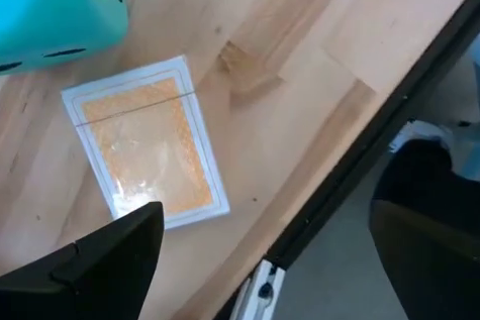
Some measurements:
Where would the teal foam die be in the camera's coordinate system (x right, y down, z forward)? Give x, y, z in millimeters.
(-70, -42, 99)
Starting at the gripper's fingertips, how far do you go along each camera axis (x right, y down, z forward) to get to the flat card pack? Answer in millimeters as x, y, z.
(-60, -27, 65)
